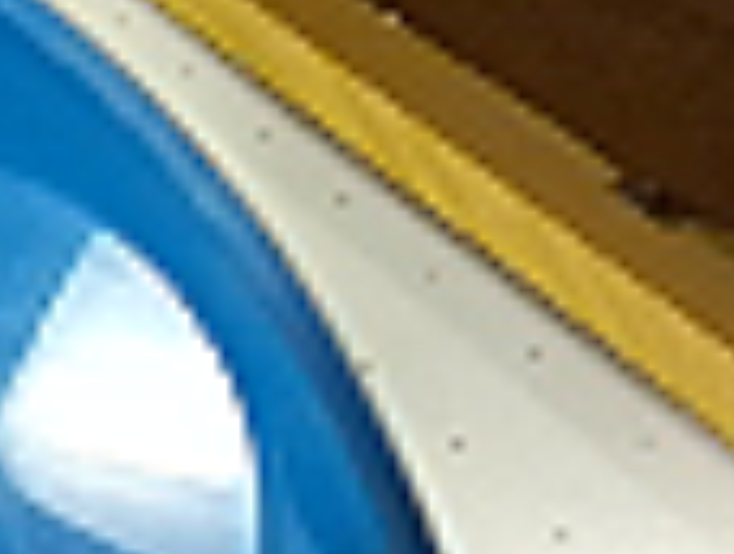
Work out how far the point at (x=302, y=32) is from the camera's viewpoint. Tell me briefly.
Close to 25.1 cm.
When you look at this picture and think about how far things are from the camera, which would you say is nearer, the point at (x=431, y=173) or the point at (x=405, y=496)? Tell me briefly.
The point at (x=405, y=496) sits closer.
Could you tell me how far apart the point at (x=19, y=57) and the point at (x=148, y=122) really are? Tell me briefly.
approx 2.3 cm
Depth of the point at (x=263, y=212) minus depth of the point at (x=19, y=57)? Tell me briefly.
by 15.1 cm
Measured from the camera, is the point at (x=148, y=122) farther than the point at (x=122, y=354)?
No
